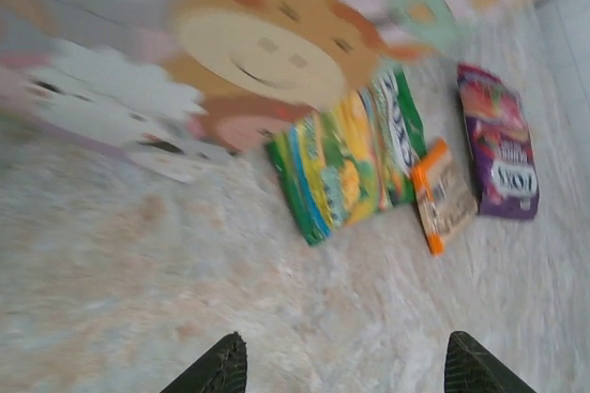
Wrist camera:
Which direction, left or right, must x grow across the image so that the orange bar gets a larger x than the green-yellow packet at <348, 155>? Right.
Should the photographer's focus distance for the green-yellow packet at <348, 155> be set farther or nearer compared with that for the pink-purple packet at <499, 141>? Nearer.
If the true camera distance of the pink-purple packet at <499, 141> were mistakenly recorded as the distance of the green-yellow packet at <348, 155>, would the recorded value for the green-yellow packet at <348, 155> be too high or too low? Too high.
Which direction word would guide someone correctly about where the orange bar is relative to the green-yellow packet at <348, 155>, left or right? Right.
